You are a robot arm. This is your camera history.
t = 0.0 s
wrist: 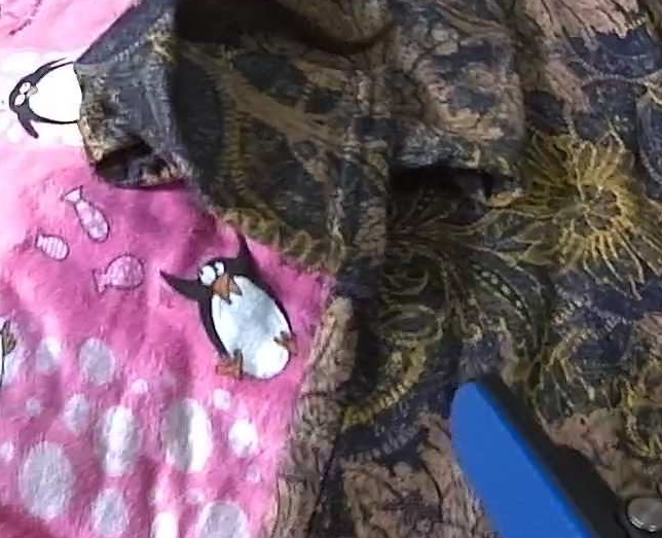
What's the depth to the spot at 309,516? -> 8 in
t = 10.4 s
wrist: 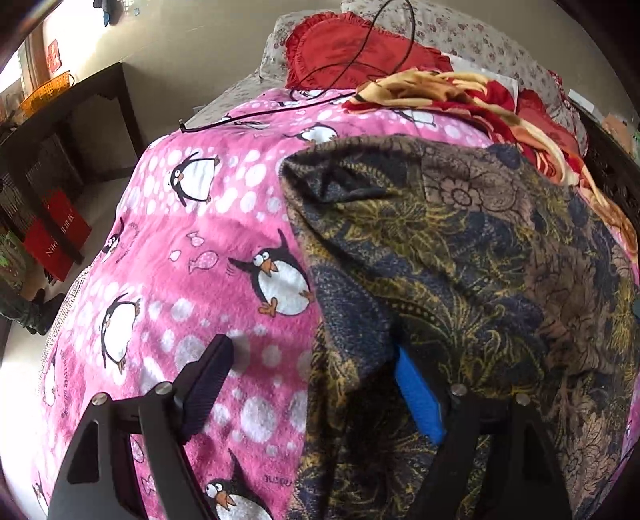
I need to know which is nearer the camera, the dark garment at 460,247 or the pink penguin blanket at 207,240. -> the dark garment
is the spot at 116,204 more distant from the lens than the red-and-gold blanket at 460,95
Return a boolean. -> true
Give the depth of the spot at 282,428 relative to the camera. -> 4 in
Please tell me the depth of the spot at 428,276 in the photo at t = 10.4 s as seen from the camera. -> 5 in
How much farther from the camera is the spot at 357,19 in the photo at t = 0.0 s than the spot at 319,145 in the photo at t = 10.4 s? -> 5 in
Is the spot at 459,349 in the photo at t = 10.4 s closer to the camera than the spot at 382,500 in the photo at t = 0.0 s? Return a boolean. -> true
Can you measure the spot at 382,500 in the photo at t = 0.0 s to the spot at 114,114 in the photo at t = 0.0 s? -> 7 in
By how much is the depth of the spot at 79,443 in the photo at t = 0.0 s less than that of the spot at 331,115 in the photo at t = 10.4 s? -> 2 in
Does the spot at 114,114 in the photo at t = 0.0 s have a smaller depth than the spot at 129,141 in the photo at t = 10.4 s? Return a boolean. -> true
